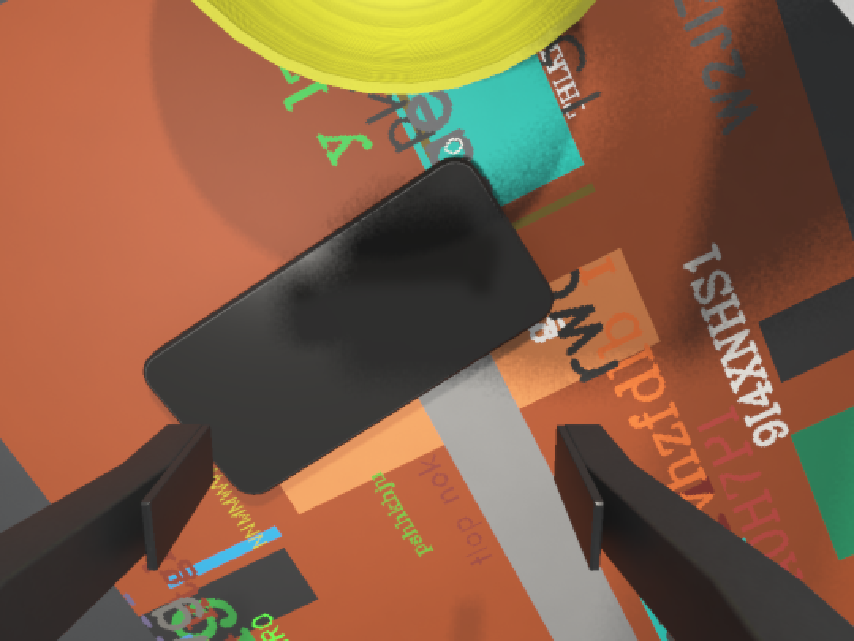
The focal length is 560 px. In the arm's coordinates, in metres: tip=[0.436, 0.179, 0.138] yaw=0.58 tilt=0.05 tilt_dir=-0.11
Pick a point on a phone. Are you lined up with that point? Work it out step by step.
Phone: pixel (353, 328)
Where the gripper would land: (389, 337)
Offset right in the image ≈ -0.014 m
Offset up in the image ≈ 0.003 m
Image right, in the arm's axes = (cos(yaw), sin(yaw)) = (cos(0.58), sin(0.58)) = (0.836, 0.548)
Image up, in the arm's axes = (-sin(yaw), cos(yaw)) = (-0.548, 0.836)
Move = offset right × image right + offset up × image up = -0.014 × (0.836, 0.548) + 0.003 × (-0.548, 0.836) = (-0.013, -0.005) m
New position = tip + move = (0.436, 0.179) + (-0.013, -0.005) = (0.423, 0.174) m
Length of the move = √((-0.013)² + (-0.005)²) = 0.014 m
Lined up (within 0.02 m)? 0.014 < 0.02, so yes
